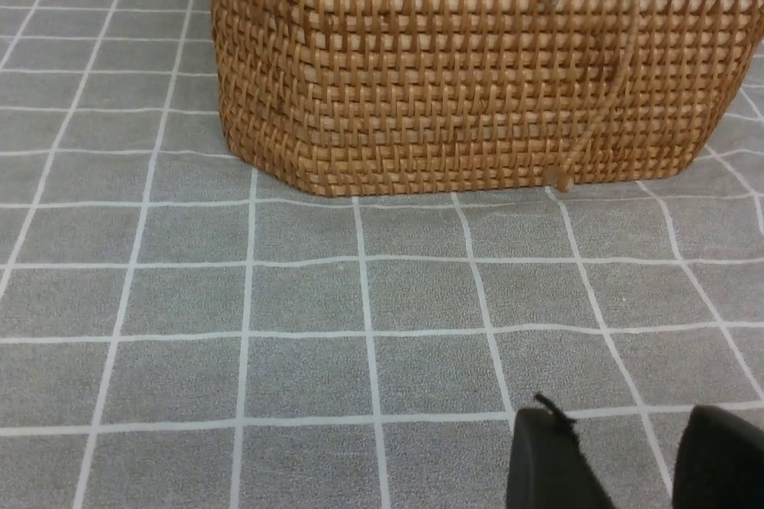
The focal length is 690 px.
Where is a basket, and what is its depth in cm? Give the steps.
Pixel: (472, 99)
Endpoints: (218, 98), (733, 98)
Span in the image = 733 - 218 = 515 px
Actual span: about 24.5 cm
Distance from the camera = focal length * actual span / span in the image = 690 * 24.5 / 515 = 32.8 cm
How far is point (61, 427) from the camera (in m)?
0.23
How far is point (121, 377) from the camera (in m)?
0.25
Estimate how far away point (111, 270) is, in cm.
28.7
